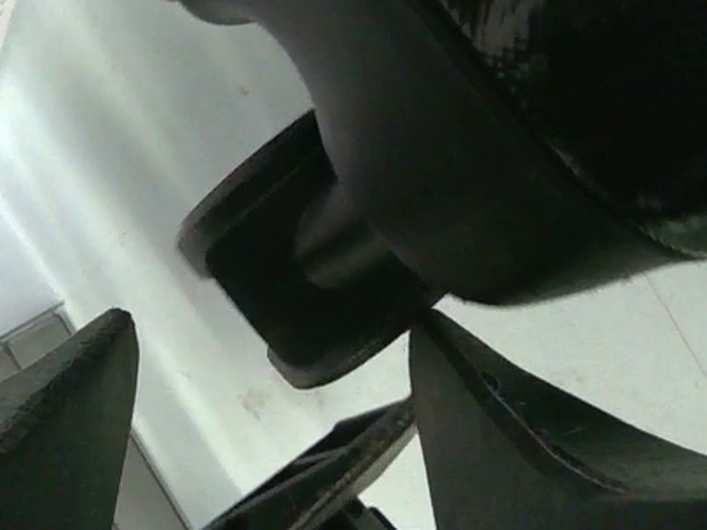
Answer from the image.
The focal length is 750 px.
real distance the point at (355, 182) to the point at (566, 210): 27mm
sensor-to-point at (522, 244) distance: 81mm
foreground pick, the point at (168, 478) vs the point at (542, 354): the point at (542, 354)
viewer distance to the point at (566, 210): 75mm
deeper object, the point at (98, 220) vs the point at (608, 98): the point at (98, 220)
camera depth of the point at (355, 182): 92mm
